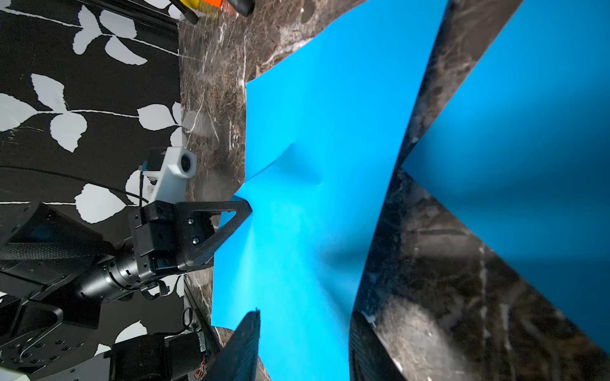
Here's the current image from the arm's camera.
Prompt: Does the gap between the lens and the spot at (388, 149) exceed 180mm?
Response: No

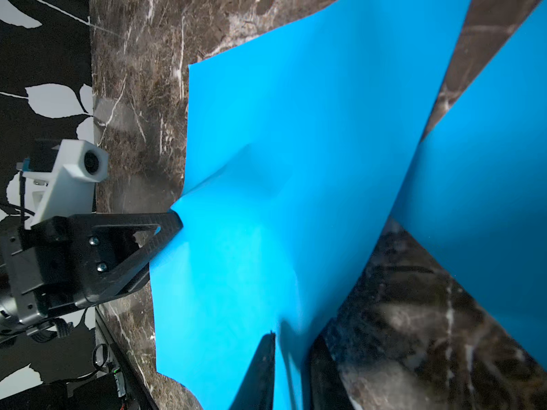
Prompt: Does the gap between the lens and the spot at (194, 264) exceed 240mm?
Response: No

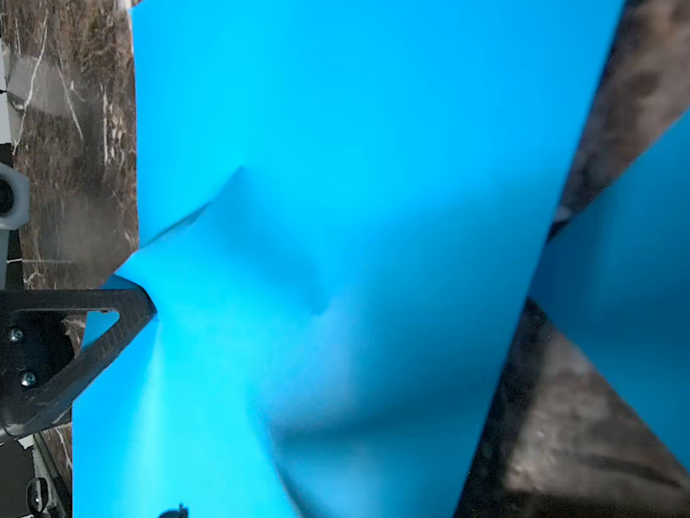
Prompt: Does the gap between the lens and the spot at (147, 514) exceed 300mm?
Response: No

